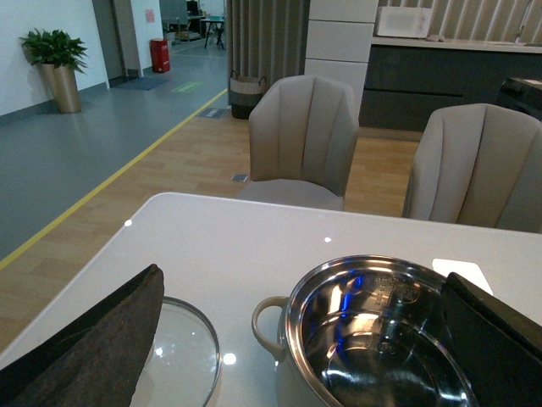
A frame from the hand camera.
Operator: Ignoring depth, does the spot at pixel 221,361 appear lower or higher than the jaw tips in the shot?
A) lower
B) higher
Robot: A)
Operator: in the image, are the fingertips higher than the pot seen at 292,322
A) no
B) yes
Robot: B)
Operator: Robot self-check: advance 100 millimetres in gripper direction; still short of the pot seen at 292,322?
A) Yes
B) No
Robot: A)
